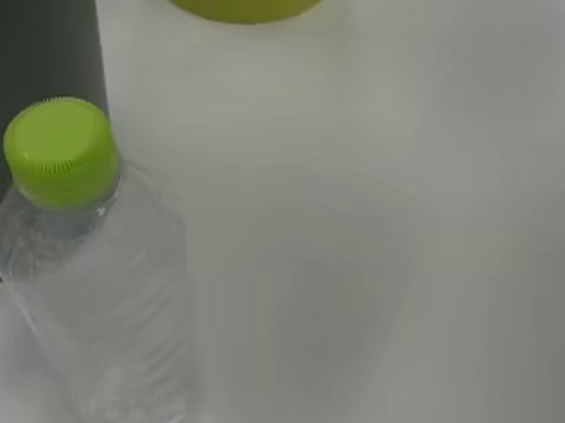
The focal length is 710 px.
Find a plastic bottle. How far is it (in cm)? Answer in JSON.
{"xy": [101, 271], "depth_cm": 22.8}
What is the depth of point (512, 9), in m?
0.561
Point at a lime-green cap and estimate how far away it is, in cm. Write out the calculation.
Location: (52, 153)
Opposite edges: (46, 101), (75, 204)
Apparent span = √((75 − 46)² + (204 − 101)²) = 107 px
Physical span ≈ 3.2 cm
Distance from the camera = focal length × physical span / apparent span = 710 × 3.2 / 107 = 21.2 cm
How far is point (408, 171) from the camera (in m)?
0.466
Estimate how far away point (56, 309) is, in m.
0.237
